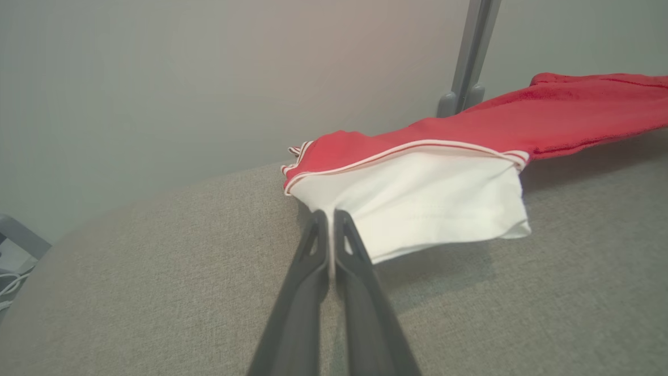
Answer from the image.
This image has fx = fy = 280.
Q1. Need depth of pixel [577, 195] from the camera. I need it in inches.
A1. 8.7 inches

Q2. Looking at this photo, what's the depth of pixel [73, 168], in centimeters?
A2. 45.4 centimeters

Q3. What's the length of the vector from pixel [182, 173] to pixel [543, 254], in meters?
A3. 0.556 meters

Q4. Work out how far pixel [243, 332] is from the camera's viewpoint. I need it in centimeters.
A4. 17.5 centimeters

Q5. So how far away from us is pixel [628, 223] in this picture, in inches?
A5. 7.8 inches

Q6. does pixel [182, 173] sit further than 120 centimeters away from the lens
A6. nope

